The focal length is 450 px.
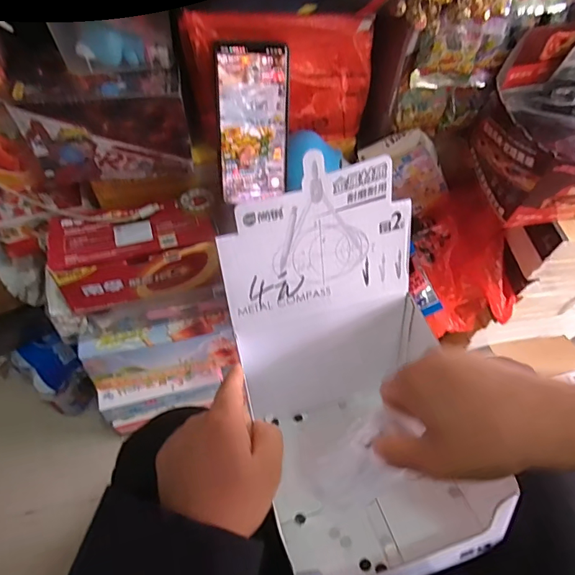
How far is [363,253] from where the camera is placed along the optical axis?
1.290 feet

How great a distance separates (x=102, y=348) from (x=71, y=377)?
196mm

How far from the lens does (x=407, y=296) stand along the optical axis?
0.427 metres

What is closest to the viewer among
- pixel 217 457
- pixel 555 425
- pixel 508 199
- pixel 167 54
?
pixel 555 425

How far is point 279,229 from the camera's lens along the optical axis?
14.18 inches

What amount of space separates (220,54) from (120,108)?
4.47 inches

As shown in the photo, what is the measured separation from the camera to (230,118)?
461 mm

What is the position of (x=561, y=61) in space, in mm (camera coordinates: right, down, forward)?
(294, -244, 480)

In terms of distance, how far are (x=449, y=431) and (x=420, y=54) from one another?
0.402 m

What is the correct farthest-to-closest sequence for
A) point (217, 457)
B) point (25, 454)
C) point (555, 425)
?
point (25, 454)
point (217, 457)
point (555, 425)

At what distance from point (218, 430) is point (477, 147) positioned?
0.452m

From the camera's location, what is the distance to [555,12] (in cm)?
45.1

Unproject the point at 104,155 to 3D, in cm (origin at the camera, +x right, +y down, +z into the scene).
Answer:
(-20.0, -14.4, 48.6)

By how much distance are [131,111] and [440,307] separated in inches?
16.96

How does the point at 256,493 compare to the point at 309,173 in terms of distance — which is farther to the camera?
the point at 309,173

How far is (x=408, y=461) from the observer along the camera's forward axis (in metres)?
0.268

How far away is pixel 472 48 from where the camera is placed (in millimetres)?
468

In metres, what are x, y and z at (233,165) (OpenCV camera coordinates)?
(-0.058, -0.131, 0.480)

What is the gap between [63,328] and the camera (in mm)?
573

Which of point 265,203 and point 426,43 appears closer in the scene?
point 265,203

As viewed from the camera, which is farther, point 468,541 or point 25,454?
point 25,454

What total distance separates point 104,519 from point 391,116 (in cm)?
50.6

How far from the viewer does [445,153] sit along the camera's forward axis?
61.5 centimetres
